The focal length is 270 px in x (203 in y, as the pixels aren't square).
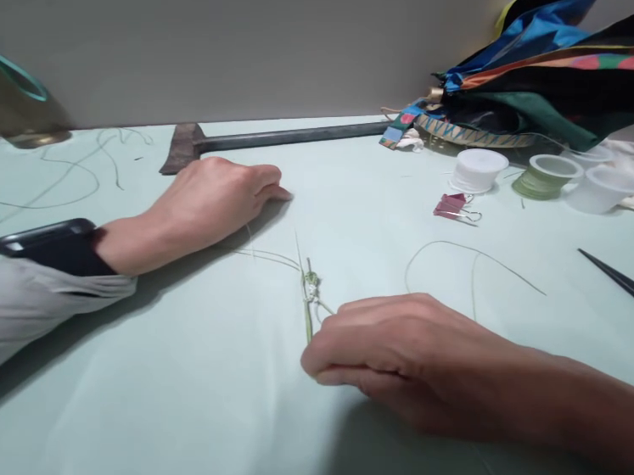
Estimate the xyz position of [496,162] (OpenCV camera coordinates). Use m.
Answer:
(0.175, -0.096, 0.229)

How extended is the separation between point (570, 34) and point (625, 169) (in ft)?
0.673

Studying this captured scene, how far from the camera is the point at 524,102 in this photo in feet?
0.695

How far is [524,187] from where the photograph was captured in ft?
0.796

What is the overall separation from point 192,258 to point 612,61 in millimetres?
415

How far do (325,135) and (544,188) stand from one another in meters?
0.272

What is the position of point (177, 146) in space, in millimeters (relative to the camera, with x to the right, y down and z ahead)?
(-165, -148, 339)

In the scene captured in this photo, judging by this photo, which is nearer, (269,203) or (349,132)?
(269,203)

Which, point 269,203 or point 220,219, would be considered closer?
point 220,219

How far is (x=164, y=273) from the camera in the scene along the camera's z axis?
9.24 inches

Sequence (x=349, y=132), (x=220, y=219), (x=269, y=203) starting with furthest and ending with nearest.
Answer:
(x=349, y=132) > (x=269, y=203) > (x=220, y=219)

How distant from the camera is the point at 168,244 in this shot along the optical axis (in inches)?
7.70

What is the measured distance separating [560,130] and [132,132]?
53.7 centimetres

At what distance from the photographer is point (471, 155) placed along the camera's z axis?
238mm

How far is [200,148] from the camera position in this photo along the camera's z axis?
1.133ft

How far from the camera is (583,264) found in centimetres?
19.1

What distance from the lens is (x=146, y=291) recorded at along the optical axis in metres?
0.226

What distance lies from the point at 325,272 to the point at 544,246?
0.190 meters

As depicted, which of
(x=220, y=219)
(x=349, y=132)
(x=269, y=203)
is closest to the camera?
(x=220, y=219)

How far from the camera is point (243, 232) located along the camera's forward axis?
9.91 inches

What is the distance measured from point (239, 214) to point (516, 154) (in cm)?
32.8

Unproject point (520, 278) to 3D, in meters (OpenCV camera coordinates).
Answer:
(0.157, 0.042, 0.189)
